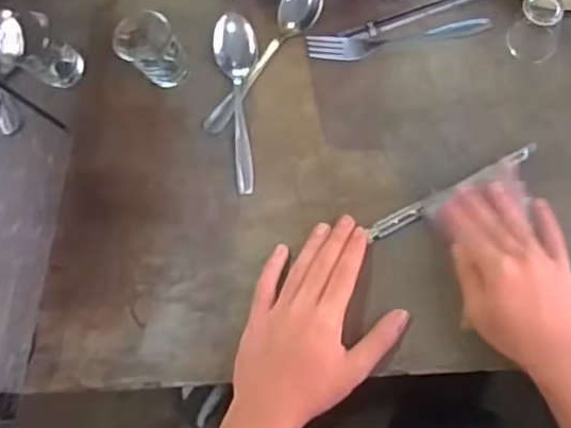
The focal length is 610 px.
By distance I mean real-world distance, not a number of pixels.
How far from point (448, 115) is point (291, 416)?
0.276 metres

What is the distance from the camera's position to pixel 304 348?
0.480 meters

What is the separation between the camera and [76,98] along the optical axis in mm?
607

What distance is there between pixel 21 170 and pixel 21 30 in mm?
179

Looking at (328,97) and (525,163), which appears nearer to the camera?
(525,163)

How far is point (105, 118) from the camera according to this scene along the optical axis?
1.965 ft

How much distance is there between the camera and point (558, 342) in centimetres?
42.3

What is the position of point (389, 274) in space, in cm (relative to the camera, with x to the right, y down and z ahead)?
(8.9, 4.9, 51.6)

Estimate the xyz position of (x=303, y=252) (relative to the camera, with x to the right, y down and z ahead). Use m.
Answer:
(0.019, 0.029, 0.522)

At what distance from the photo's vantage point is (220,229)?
555 mm

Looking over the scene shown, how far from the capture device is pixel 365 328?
0.512 m

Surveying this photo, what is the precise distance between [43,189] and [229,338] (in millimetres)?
174

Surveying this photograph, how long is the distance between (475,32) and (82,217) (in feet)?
1.245

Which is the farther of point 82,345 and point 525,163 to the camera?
point 82,345

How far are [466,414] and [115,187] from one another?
86.6 centimetres

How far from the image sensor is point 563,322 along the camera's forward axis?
436 mm

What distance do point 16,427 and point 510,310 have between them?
1216 millimetres

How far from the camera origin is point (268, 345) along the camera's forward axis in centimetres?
49.3

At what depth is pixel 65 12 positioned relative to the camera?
0.608 m

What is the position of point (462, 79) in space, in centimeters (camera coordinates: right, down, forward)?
(16.2, -12.5, 53.6)
